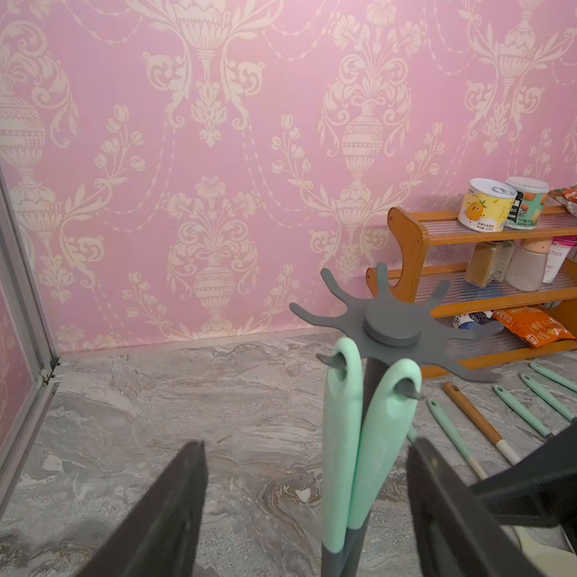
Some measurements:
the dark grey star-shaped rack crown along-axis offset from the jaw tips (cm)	7
